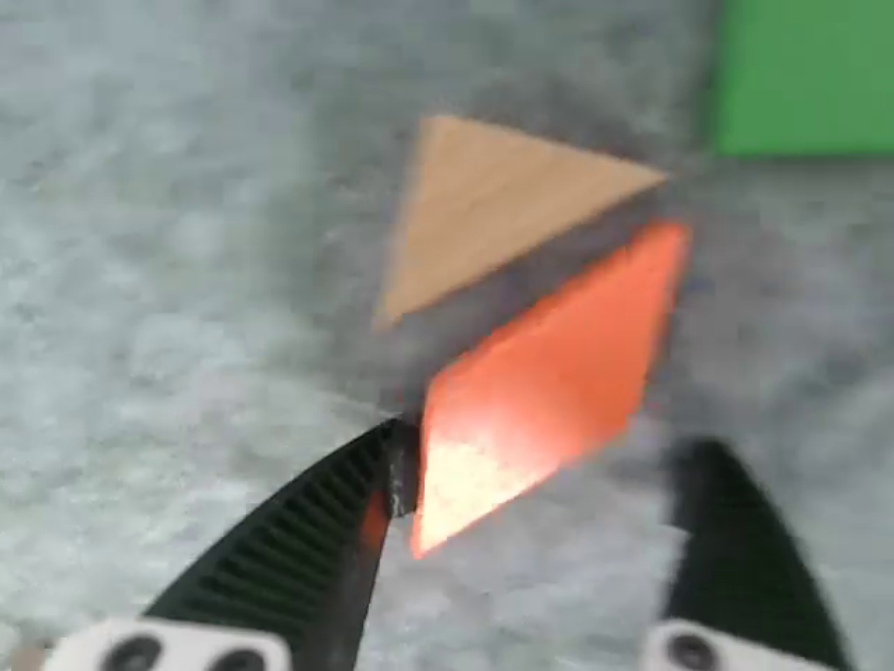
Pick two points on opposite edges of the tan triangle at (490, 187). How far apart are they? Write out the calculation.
Physical span ≈ 2.4 cm
Opposite edges: (452, 115), (524, 252)
Span in the image = √((524 − 452)² + (252 − 115)²) = 155 px
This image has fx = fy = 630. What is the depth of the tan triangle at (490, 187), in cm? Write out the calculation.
Depth = focal length × physical span / span in the image = 630 × 2.4 / 155 = 9.8 cm
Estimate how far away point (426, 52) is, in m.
0.094
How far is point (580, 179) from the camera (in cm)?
9.5
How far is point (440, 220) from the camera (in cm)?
10.0
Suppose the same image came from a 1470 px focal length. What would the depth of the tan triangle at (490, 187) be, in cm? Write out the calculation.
Depth = focal length × physical span / span in the image = 1470 × 2.4 / 155 = 22.8 cm
